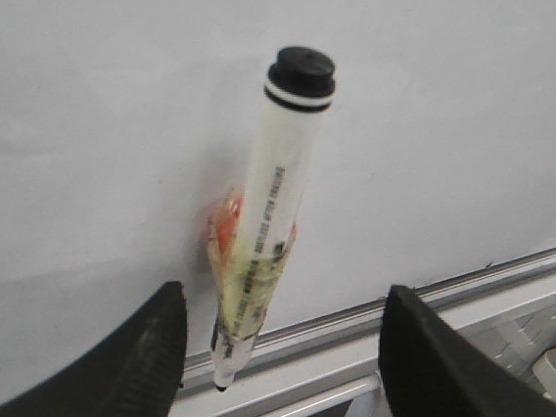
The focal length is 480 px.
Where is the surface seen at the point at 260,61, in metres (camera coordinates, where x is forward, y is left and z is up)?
(0.122, 0.004, 0.038)

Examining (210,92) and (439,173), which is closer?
(210,92)

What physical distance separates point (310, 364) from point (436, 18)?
0.632 ft

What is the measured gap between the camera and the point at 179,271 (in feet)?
0.545

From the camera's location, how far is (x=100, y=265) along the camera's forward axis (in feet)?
0.489

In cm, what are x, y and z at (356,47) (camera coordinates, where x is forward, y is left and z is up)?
(13.1, -2.2, 4.4)

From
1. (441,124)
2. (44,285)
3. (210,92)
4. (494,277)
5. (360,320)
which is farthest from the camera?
(494,277)

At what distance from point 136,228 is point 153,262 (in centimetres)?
1.8

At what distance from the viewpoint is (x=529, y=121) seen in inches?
7.41

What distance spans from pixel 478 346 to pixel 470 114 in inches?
10.45

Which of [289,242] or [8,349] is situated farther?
[8,349]

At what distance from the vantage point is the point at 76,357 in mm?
175

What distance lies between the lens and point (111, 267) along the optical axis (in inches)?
5.96

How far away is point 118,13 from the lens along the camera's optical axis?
0.101 m

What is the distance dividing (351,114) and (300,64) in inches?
1.94

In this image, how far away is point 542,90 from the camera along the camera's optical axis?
0.178 metres

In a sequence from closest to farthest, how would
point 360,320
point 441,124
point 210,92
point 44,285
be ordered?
point 210,92 < point 44,285 < point 441,124 < point 360,320

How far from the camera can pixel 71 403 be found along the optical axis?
0.222ft

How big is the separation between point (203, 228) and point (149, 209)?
0.021 meters

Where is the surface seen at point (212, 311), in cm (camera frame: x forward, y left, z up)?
(19.1, 2.5, -4.0)

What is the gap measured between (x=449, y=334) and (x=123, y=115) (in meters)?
0.087

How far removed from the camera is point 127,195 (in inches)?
5.29
